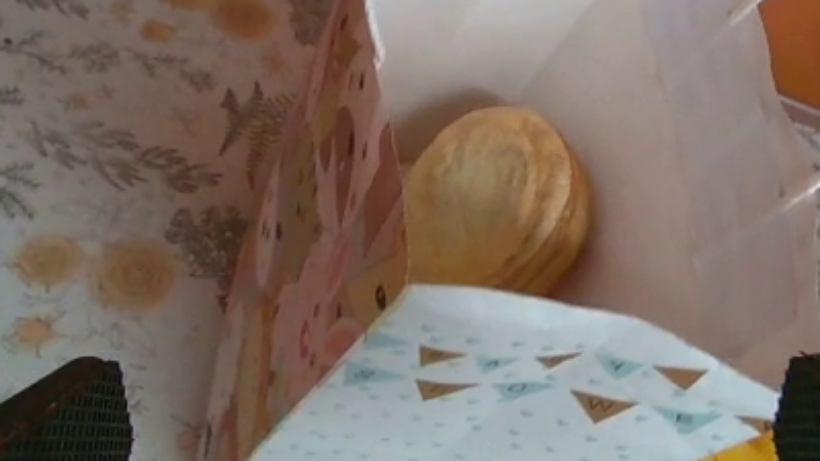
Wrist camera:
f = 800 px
39 cm forward along the gripper axis — would that still leave it short of the round tan pastry at (490, 203)?

no

From the jaws, how far left or right is the round tan pastry at (490, 203), in cm?

right by 1.7 cm

